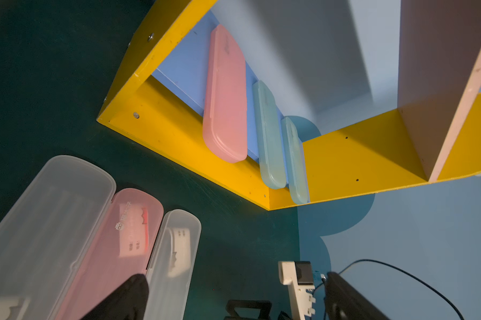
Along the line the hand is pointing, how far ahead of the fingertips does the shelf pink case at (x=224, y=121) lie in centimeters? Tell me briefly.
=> I'd say 16.8 cm.
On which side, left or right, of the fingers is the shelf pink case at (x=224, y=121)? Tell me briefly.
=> My answer: left.
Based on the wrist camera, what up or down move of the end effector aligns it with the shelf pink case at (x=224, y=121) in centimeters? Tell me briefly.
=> I'd say 4.0 cm up.
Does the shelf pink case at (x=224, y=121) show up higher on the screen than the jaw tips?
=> Yes.
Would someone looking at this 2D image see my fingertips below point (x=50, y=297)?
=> No.
